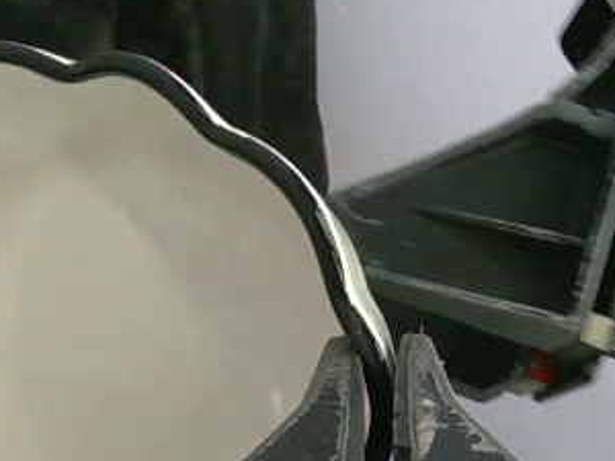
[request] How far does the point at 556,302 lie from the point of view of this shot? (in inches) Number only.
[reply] 8.0
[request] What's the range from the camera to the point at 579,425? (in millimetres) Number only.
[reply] 611
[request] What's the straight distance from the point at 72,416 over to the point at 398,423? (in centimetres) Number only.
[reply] 9.5
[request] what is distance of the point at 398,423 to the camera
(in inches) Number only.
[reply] 3.9
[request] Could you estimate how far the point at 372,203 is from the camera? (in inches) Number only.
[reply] 8.2
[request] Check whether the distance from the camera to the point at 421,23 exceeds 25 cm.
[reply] yes
